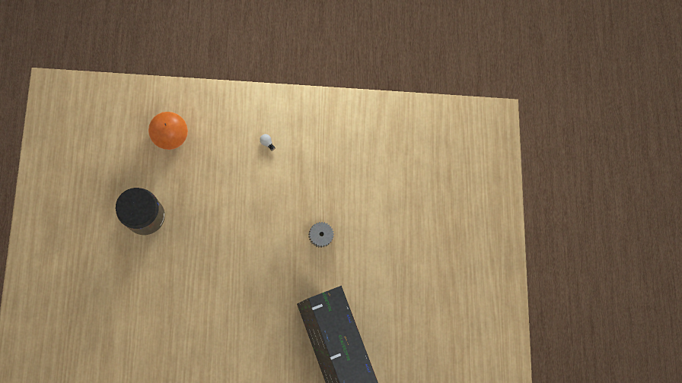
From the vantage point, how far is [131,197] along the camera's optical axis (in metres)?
1.15

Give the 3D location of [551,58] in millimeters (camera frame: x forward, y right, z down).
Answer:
(2278, 771, -487)

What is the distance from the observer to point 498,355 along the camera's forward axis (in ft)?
4.25

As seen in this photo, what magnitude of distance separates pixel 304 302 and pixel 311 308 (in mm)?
81

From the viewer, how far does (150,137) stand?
1251 mm

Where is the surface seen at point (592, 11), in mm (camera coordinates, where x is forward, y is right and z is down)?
(2344, 948, -679)

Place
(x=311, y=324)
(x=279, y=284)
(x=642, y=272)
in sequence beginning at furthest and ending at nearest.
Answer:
(x=642, y=272) > (x=279, y=284) > (x=311, y=324)

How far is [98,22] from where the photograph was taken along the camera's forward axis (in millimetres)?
2074

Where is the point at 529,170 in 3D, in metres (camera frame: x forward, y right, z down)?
(2.173, 0.658, -0.073)

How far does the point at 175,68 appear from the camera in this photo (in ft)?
6.81

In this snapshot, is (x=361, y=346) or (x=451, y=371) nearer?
(x=361, y=346)

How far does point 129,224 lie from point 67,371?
1.021ft

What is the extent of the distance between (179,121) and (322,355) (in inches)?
21.21

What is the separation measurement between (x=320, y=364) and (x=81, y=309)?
47.4cm

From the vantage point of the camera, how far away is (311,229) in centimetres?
127.4

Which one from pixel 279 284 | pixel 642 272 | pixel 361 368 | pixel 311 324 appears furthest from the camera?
pixel 642 272

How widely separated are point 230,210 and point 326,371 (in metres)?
0.38

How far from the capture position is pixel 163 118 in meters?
1.23

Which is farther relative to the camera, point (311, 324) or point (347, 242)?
point (347, 242)

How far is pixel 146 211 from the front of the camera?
3.780 ft

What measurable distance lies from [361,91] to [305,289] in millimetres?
452

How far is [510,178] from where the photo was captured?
4.536 ft
